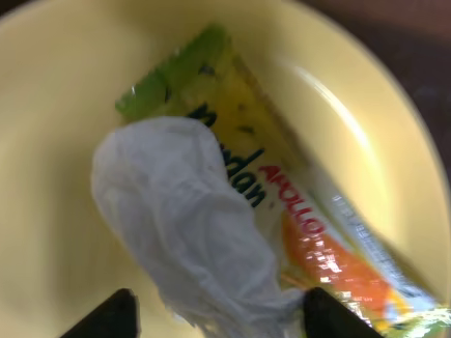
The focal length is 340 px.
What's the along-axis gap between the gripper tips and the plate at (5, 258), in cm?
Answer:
Close to 1.4cm.
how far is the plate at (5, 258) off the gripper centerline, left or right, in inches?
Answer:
2.6in left, more or less.
